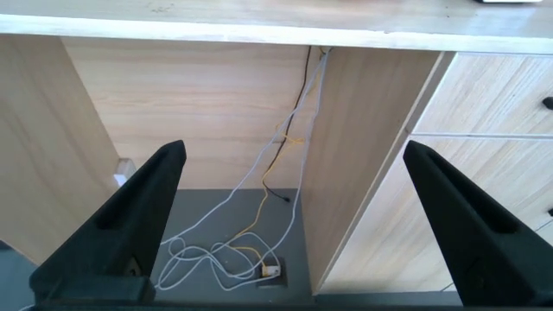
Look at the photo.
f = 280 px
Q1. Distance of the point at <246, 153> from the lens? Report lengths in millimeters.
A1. Approximately 1157 millimeters.

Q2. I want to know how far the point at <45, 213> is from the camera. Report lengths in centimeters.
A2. Approximately 76.0 centimeters.

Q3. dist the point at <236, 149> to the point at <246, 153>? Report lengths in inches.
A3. Approximately 1.7 inches.

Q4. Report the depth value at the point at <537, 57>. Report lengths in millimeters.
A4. Approximately 341 millimeters.

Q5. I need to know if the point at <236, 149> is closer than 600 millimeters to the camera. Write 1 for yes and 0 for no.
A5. 0

